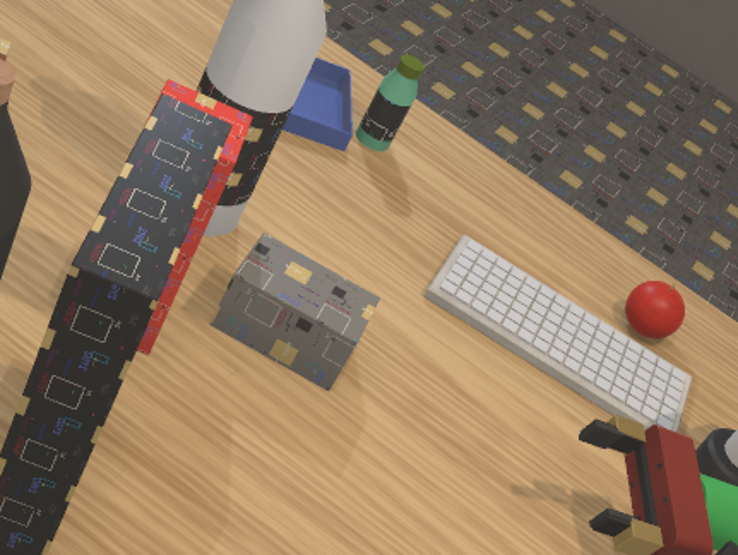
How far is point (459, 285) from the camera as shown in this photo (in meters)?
1.351

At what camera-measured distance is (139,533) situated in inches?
37.81

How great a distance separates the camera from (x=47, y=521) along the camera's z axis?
2.730ft

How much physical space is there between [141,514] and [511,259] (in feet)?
2.043

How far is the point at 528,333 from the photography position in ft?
4.376

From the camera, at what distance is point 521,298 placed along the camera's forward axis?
4.513 feet

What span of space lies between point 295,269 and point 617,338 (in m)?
0.419

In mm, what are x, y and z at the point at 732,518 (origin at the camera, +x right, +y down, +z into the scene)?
(317, 210, 1103)

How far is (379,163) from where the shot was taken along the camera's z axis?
1.489 m

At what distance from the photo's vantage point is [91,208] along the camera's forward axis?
3.985 feet

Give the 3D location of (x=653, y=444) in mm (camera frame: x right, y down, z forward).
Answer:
(252, 148, 1122)

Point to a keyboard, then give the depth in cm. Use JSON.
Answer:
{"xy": [559, 336], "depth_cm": 135.3}

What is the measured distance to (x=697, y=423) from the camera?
1373 mm
